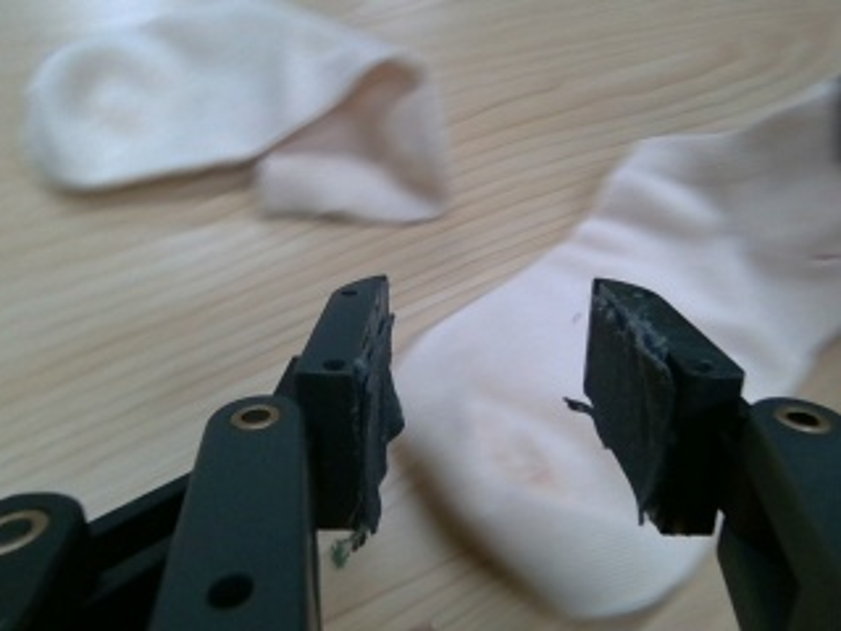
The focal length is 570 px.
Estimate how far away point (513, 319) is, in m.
0.168
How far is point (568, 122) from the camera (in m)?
0.240
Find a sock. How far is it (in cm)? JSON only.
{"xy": [237, 82], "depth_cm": 19.3}
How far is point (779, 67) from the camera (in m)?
0.309
